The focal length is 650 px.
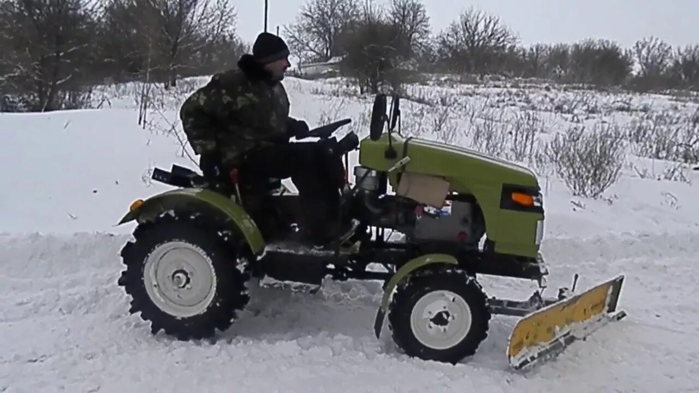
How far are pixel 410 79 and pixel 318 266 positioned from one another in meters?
17.0

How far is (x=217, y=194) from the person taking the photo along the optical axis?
12.5 ft

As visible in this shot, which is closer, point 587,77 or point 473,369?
point 473,369

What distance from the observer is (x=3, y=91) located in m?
15.5

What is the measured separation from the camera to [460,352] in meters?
3.52

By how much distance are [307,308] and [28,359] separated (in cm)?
165

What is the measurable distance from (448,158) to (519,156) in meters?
5.73

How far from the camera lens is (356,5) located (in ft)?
103

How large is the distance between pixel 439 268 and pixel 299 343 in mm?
897

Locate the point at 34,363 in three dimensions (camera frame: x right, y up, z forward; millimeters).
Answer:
(-1653, -879, 3398)

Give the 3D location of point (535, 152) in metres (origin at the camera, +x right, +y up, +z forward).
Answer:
(2.73, 0.65, 9.52)

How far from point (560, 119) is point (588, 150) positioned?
8.06m

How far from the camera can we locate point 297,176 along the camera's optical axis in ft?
12.4

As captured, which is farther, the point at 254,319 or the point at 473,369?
the point at 254,319

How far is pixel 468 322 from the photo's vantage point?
352 cm

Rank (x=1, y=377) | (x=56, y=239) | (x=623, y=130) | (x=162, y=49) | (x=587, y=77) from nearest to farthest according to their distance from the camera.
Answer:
(x=1, y=377) → (x=56, y=239) → (x=623, y=130) → (x=162, y=49) → (x=587, y=77)

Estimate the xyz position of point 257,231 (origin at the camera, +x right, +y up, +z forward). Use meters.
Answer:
(-0.53, -0.20, 3.75)

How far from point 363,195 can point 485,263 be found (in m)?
0.83

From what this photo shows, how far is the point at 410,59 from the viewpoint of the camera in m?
21.5

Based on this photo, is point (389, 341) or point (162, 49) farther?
point (162, 49)

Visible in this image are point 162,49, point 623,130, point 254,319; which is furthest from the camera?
point 162,49

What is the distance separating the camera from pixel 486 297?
355cm

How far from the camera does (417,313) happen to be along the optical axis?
3.53 metres
